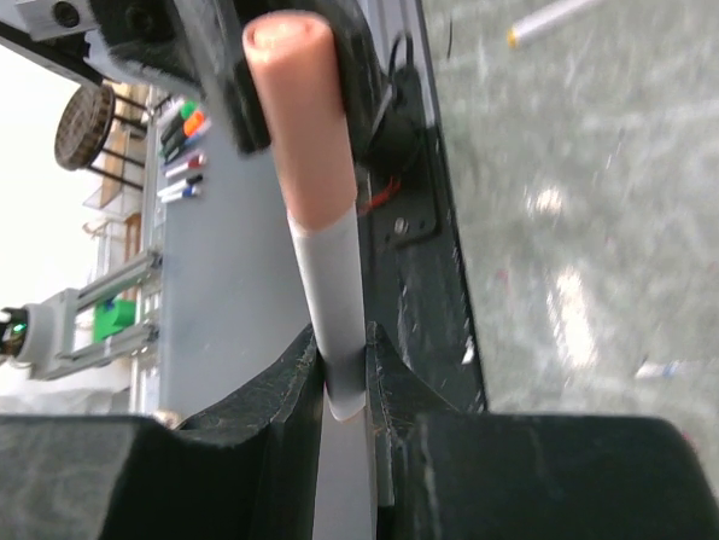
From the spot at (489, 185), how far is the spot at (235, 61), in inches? 15.3 in
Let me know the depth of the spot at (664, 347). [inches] 12.3 in
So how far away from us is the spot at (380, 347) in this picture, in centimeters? 11.8 cm
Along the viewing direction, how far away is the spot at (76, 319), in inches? 35.5 in
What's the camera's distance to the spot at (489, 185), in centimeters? 42.3 cm
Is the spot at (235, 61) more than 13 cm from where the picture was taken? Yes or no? no
